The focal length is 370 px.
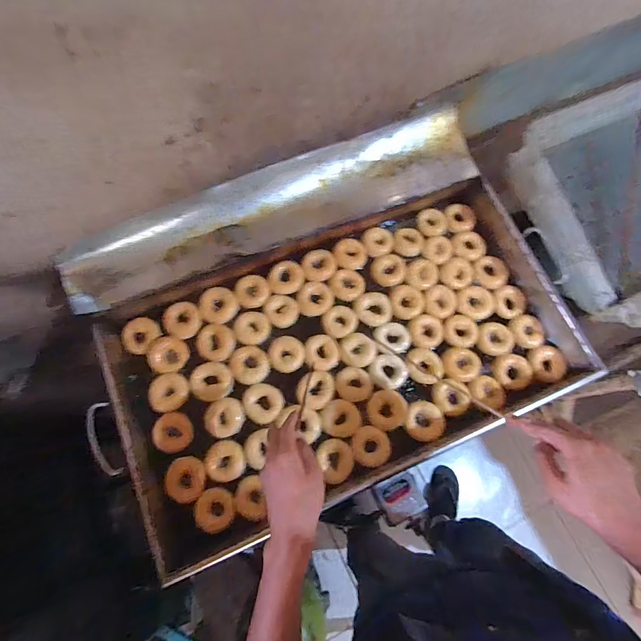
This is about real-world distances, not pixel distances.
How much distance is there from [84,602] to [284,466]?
535 mm

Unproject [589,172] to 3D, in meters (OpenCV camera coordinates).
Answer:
(0.662, -0.366, 0.909)

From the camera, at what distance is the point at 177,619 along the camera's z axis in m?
1.054

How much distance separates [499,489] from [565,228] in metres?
1.057

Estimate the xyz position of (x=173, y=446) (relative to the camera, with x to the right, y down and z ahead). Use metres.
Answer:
(-0.273, 0.234, 0.686)

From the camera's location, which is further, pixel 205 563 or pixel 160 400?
pixel 160 400

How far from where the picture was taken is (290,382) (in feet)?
2.380

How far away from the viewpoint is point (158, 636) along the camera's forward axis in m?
1.007

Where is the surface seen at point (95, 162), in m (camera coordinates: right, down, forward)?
(-0.311, -0.218, 0.510)

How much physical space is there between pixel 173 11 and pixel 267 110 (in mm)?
197

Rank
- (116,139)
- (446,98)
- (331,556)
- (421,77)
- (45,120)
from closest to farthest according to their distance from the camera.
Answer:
(45,120), (116,139), (421,77), (446,98), (331,556)

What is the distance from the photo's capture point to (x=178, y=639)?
1.026 meters

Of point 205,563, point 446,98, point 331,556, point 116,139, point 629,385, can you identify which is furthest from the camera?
point 331,556

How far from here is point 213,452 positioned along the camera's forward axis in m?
0.676

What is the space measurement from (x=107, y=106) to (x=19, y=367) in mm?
658

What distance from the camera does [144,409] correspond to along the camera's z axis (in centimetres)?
70.0

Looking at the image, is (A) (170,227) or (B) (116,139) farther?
(A) (170,227)

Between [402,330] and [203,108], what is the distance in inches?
20.39

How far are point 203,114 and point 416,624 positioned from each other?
69.7cm

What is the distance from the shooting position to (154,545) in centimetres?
58.4

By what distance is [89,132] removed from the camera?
0.467 metres

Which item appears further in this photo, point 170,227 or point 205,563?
point 170,227

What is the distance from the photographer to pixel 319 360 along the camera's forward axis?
733 mm
